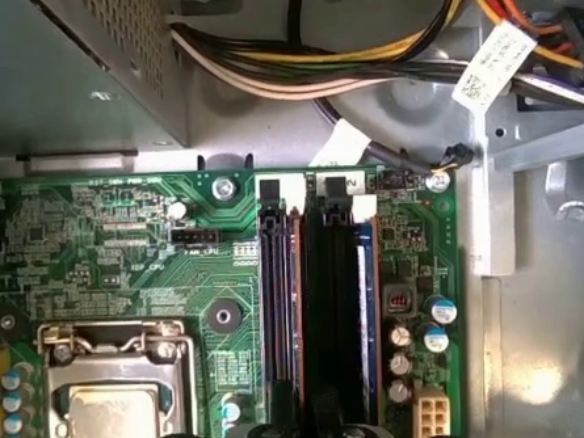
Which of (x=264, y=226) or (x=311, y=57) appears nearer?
(x=264, y=226)

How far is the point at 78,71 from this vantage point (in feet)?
0.298

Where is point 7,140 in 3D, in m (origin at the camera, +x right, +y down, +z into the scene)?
(-0.087, -0.024, 0.154)

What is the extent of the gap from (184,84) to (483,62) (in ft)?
0.320

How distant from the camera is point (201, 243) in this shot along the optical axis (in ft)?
0.559

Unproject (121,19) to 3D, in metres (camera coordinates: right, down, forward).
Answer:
(-0.035, -0.041, 0.105)

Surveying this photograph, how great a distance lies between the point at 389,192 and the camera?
7.03 inches

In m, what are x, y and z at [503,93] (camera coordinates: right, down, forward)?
(0.066, -0.039, 0.168)

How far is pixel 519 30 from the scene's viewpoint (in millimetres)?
150

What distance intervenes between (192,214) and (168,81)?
0.143 ft

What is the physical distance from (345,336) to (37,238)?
0.358ft

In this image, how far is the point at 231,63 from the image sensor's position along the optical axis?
0.548 ft

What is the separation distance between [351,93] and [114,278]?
0.345 feet

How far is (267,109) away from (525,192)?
0.329 feet

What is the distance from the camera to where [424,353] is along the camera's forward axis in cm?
17.6

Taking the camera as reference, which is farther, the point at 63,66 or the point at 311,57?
the point at 311,57

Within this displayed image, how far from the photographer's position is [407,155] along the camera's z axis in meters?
0.189

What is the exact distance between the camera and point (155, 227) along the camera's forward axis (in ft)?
0.575

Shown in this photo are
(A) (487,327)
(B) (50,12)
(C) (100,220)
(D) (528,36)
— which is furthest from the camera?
(A) (487,327)

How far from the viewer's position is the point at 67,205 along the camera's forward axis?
0.174 meters

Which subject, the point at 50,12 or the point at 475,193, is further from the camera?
the point at 475,193

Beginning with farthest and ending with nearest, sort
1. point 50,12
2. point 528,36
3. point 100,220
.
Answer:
point 100,220 > point 528,36 > point 50,12

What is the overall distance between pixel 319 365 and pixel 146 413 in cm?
6.4
